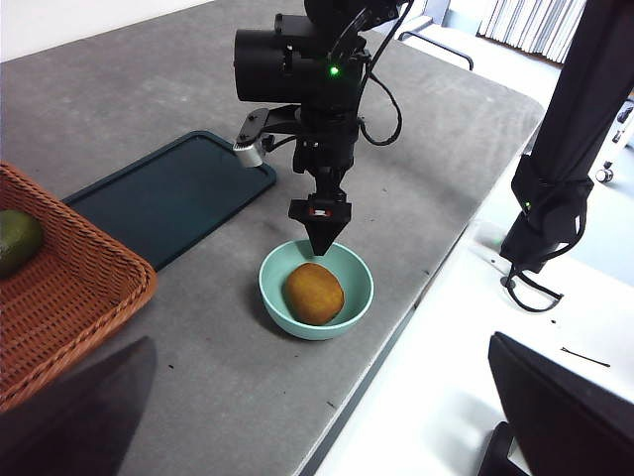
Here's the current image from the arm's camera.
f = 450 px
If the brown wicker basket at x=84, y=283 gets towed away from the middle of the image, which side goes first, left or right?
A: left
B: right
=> A
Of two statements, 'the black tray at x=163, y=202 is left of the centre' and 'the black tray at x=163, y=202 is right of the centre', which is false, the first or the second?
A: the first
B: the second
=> B
